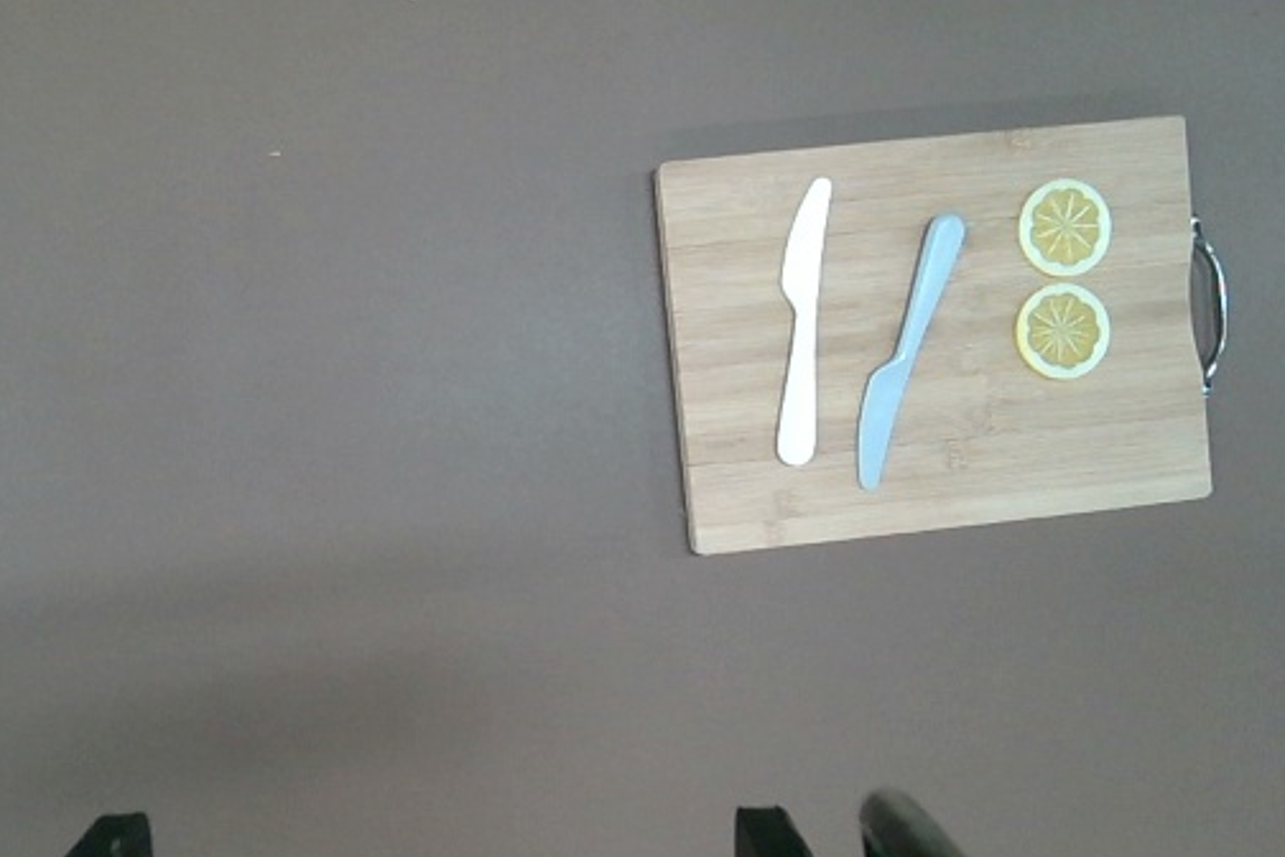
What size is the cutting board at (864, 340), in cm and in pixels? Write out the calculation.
Real span: about 32.4 cm
Opposite edges: (671, 359), (1189, 310)
Apparent span = sqrt((1189 - 671)^2 + (359 - 310)^2) = 520 px
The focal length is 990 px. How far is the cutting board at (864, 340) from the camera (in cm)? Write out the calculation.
Distance = focal length * real span / apparent span = 990 * 32.4 / 520 = 61.7 cm
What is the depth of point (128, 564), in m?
0.598
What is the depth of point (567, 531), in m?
0.606
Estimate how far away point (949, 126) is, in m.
0.605
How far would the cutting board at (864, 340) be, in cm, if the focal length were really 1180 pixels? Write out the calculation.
Distance = focal length * real span / apparent span = 1180 * 32.4 / 520 = 73.5 cm
